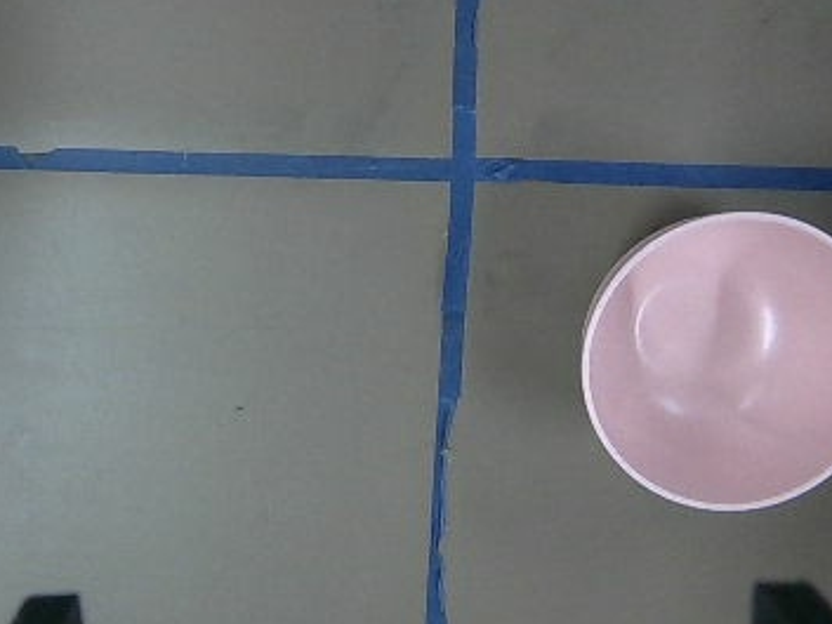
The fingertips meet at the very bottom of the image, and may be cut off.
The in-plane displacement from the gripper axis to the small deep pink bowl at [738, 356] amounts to 16 cm right and 3 cm down.
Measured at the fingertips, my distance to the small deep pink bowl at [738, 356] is 35 cm.
